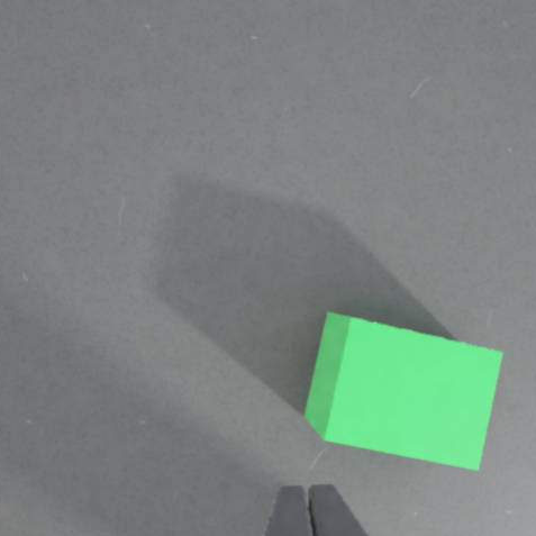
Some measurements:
(1) How far ahead, along the approach direction, is the block from the gripper fingers (centimeters)? Answer in JSON.
Solution: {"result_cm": 10.1}
(2) Does the end effector need a leftward or rightward shift to align with the block? Answer in JSON.
Solution: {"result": "right"}
(3) Which direction along the image's vertical axis must the gripper shift to point at the spot at (103, 98)? Answer in JSON.
Solution: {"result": "up"}
(4) Give the lateral move that would center the gripper on the spot at (310, 98). Give it in centimeters. Answer in JSON. Count right as positive.
Solution: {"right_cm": 1.6}
(5) How far does the hand have to reach forward to get level with the spot at (103, 98) (centimeters)? Answer in JSON.
Solution: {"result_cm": 16.0}
